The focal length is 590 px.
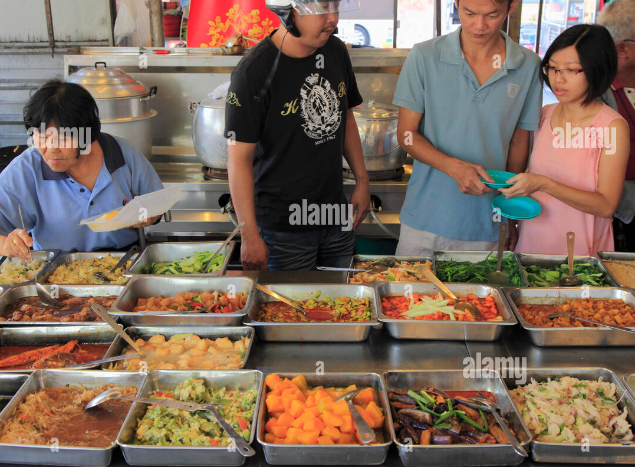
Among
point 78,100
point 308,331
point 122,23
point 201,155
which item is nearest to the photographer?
point 308,331

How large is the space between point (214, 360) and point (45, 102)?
1288 mm

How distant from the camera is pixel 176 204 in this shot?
3776 millimetres

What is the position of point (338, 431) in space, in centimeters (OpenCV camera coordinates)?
(5, 50, 147)

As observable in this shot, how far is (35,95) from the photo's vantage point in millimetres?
2381

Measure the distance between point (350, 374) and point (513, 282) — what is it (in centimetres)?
94

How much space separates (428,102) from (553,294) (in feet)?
3.59

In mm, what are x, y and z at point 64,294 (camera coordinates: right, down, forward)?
(-980, 237, 2283)

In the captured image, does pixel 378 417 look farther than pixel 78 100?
No

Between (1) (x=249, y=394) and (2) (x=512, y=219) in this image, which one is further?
(2) (x=512, y=219)

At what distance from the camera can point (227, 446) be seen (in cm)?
140

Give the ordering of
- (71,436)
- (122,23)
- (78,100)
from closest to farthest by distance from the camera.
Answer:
1. (71,436)
2. (78,100)
3. (122,23)

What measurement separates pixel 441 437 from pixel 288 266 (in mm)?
1469

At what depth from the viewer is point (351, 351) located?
6.18ft

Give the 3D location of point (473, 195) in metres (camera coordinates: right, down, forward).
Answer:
(0.72, -0.18, 2.73)

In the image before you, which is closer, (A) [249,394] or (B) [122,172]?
(A) [249,394]

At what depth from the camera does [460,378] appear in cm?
170

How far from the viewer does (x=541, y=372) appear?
172 centimetres

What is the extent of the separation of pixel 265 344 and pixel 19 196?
137cm

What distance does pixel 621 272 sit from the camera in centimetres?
242

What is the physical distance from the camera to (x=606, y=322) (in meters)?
1.92

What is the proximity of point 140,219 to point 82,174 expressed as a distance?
0.55 metres

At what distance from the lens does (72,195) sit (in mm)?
2603
